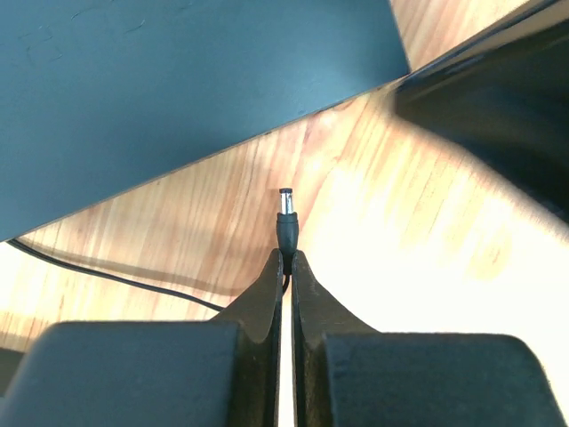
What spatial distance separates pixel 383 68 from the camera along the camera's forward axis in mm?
117

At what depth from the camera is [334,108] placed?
0.143 metres

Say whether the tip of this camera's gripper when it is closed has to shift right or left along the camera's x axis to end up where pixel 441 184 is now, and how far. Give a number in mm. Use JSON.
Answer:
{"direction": "right", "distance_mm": 68}

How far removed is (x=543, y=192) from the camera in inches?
4.05

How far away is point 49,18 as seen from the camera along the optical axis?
4.09 inches

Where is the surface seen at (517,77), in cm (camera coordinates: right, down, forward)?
(5.3, -3.2, 7.9)

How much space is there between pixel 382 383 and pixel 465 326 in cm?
16.3

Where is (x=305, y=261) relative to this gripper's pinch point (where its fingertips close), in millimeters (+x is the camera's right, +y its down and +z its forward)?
(7, -3, -14)

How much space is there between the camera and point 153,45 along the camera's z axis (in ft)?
0.356

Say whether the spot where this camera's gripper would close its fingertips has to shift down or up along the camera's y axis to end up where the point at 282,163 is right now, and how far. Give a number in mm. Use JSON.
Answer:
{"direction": "up", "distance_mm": 42}

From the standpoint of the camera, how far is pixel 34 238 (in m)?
0.139

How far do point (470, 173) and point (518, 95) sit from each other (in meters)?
0.077

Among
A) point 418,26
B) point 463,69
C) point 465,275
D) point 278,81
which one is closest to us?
point 463,69

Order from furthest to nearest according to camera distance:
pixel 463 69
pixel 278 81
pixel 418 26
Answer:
pixel 418 26, pixel 278 81, pixel 463 69

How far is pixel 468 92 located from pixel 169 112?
3.53 inches

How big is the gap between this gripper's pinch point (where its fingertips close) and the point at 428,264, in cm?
6.6

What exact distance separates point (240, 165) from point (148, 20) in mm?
59

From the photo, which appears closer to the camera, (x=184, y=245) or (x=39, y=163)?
(x=39, y=163)

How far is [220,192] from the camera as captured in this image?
0.144 metres

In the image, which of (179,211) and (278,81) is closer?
(278,81)

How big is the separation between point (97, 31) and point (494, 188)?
16.7 centimetres

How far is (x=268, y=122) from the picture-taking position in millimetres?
116

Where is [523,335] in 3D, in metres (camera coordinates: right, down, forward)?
(0.117, 0.060, 0.172)

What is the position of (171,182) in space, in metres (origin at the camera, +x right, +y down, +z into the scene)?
(-0.049, -0.014, 0.141)

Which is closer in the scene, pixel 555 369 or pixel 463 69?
pixel 463 69

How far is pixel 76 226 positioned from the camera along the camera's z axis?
0.140m

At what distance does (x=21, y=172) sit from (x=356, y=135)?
0.122 m
